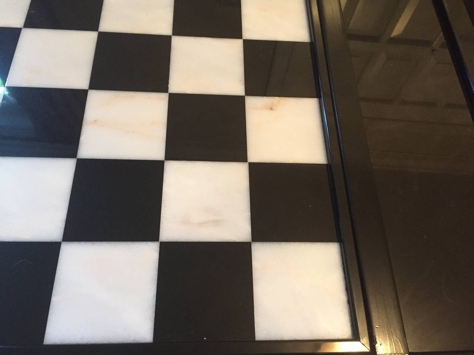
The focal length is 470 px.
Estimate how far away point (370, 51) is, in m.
0.284
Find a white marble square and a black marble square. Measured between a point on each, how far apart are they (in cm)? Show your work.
White marble square: at (103, 293), depth ≈ 21.4 cm
Black marble square: at (204, 292), depth ≈ 21.7 cm
Offset across the image ≈ 4.6 cm
Depth offset = 21.7 − 21.4 = 0.3 cm
Distance = √(offset across the image² + depth offset²) = √(4.6² + 0.3²) = 4.6 cm
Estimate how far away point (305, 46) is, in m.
0.290
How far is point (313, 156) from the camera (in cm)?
25.2
